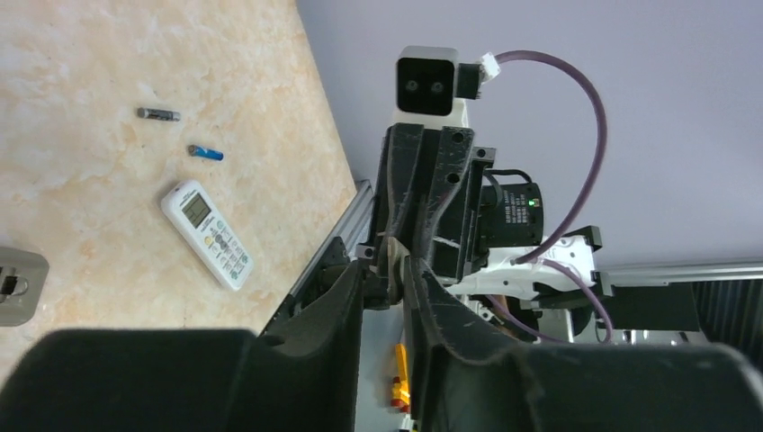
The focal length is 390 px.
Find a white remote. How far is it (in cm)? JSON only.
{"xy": [189, 209], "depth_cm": 38.9}
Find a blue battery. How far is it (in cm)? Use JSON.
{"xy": [197, 150], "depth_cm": 42.4}
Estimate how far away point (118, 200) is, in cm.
34.2
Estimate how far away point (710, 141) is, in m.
0.686
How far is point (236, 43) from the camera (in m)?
0.513
